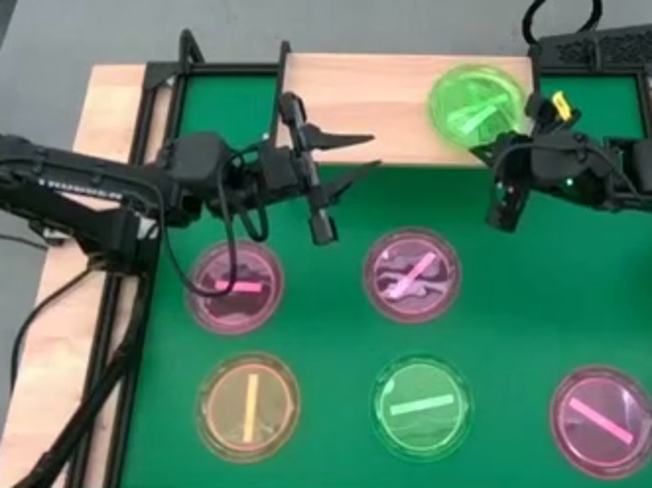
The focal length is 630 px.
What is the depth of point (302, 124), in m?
0.742
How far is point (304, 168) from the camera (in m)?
0.726
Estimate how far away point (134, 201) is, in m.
0.735
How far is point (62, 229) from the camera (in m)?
0.845
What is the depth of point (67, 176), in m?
0.697
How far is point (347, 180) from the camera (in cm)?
72.4
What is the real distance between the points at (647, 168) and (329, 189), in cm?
35.7
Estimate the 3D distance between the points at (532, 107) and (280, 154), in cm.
32.9
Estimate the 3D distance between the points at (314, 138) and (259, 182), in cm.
8.1
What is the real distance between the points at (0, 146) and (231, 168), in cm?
24.7
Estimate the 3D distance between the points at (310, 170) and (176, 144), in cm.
15.3
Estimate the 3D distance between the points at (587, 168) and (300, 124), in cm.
33.0
